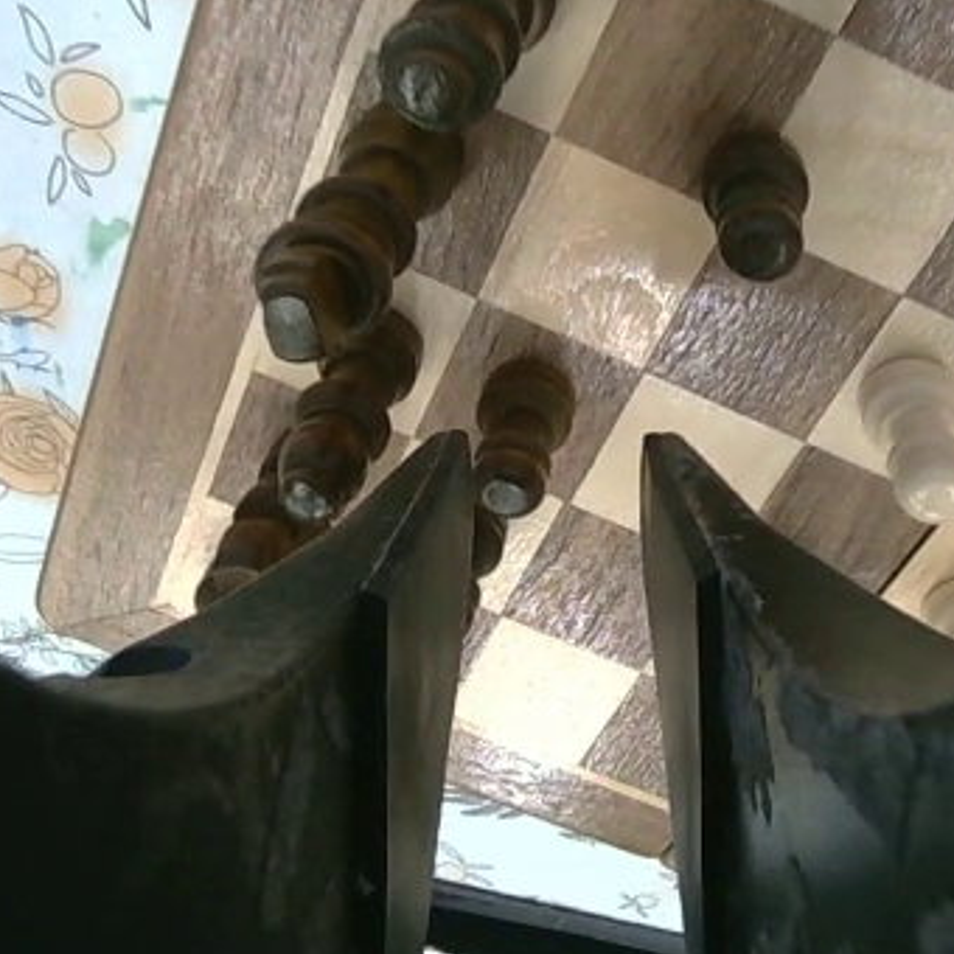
Distance from the fingertips to the dark pawn at (753, 186): 47 millimetres.
